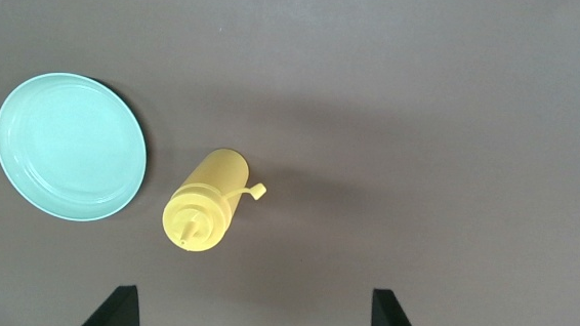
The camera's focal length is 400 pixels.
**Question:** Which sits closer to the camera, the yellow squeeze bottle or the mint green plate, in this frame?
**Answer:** The yellow squeeze bottle

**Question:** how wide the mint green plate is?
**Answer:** Approx. 19.9 centimeters

